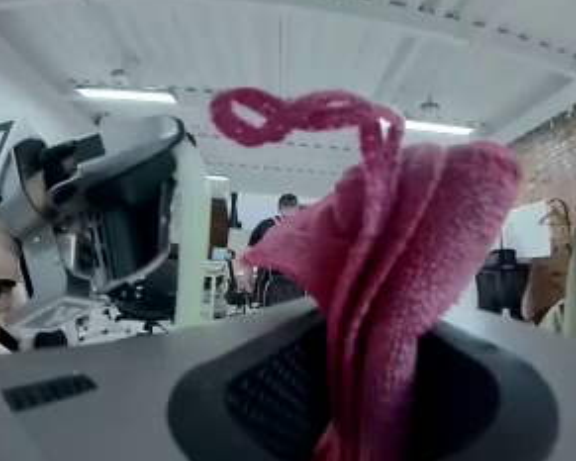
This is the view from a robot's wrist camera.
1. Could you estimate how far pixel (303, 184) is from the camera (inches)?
It's about 264.0 inches away.
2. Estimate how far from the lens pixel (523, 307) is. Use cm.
That's 209.0 centimeters.
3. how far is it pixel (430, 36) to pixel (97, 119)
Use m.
Just about 5.034 meters.
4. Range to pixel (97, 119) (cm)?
The camera is 448.7 centimeters from pixel (97, 119).
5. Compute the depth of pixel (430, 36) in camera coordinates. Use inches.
Estimated at 68.7 inches.
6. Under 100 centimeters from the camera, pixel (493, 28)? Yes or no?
no
